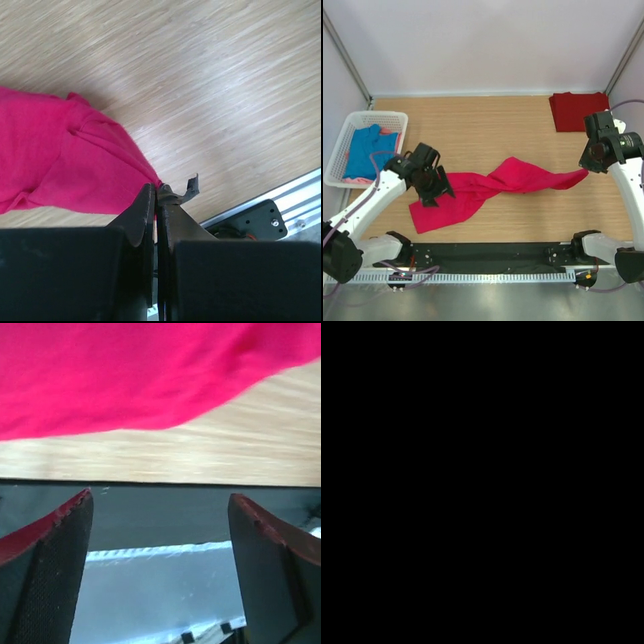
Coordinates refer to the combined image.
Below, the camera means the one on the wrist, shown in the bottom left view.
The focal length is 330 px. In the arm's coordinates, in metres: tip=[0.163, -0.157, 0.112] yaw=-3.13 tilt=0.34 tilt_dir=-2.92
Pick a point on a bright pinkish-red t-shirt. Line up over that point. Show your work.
Bright pinkish-red t-shirt: pixel (111, 339)
Where the gripper would land: (113, 383)
Gap right in the image ≈ 0.001 m
Gap up in the image ≈ 0.030 m
Image right, in the arm's axes = (cos(yaw), sin(yaw)) = (cos(-3.13), sin(-3.13)) = (-1.000, -0.012)
Image up, in the arm's axes = (-sin(yaw), cos(yaw)) = (0.012, -1.000)
Move = gap right · image right + gap up · image up = 0.001 · (-1.000, -0.012) + 0.030 · (0.012, -1.000) = (-0.001, -0.030) m
Target = tip + move = (0.163, -0.157) + (-0.001, -0.030) = (0.162, -0.187) m
Length of the move = √((-0.001)² + (-0.030)²) = 0.030 m
Lined up before the move (within 0.02 m)? 0.030 ≥ 0.02, so no
